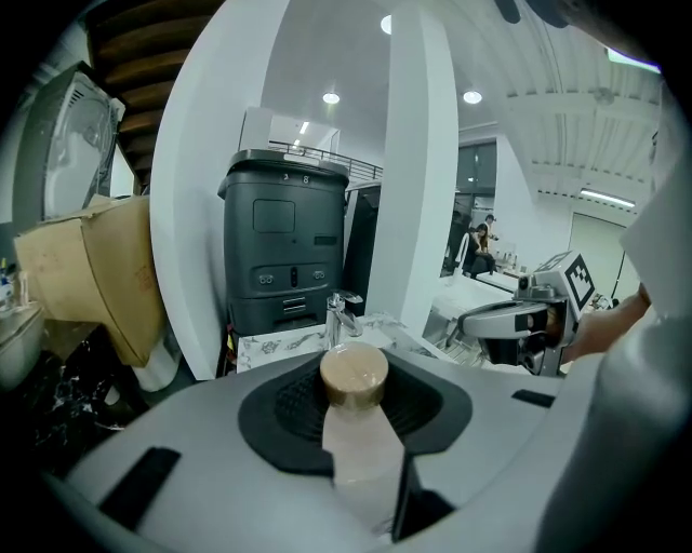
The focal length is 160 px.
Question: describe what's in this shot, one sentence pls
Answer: A fisheye wrist-camera view of a bright indoor space shows a round tan-topped object at the gripper, with a faucet on a marble-look surface, a large bin, a cardboard box, another handheld gripper with a marker, and people in the background.

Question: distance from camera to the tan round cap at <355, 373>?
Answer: Approximately 0.075m.

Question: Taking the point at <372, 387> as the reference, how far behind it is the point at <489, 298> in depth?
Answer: Approximately 0.751m.

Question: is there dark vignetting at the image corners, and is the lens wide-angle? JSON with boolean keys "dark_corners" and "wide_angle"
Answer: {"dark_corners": true, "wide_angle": true}

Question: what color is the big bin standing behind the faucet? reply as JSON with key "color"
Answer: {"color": "dark grey"}

